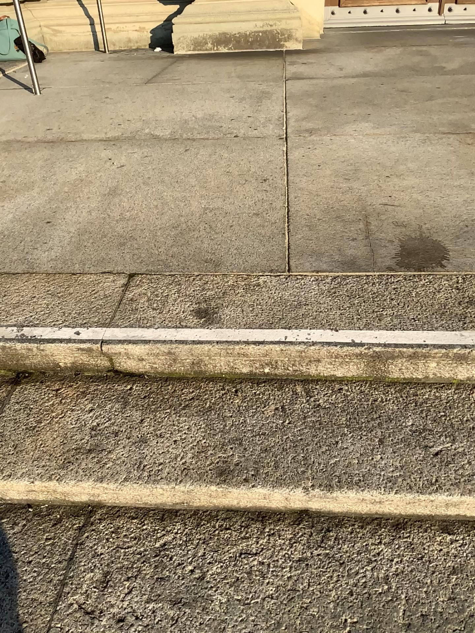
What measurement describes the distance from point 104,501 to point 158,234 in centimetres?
90

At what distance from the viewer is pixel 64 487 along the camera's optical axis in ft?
3.77

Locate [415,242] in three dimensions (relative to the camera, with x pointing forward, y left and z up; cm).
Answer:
(166, -57, 21)

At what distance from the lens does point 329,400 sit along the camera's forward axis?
4.27 feet

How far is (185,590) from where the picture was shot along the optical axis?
1063 millimetres

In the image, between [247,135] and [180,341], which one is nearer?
[180,341]

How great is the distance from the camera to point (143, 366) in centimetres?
137

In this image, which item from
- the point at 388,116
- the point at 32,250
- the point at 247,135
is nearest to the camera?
the point at 32,250

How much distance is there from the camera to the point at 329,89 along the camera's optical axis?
3562mm

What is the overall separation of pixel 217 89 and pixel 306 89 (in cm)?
64

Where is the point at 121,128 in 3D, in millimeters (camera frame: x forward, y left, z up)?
(2916, 640, 1007)

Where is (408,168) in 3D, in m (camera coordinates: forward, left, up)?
(2.23, -0.73, 0.60)

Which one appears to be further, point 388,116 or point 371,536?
point 388,116

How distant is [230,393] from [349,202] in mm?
959

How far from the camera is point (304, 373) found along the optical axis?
1354 millimetres

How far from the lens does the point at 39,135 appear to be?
2.85m

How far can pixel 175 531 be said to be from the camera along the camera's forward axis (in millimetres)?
1180

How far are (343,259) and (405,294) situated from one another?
9.6 inches

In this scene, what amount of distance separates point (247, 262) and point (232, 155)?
1.01 metres

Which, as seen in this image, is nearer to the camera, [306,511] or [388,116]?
[306,511]

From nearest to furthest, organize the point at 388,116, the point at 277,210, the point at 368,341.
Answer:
1. the point at 368,341
2. the point at 277,210
3. the point at 388,116

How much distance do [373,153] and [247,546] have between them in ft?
6.11

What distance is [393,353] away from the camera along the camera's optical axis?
129 centimetres
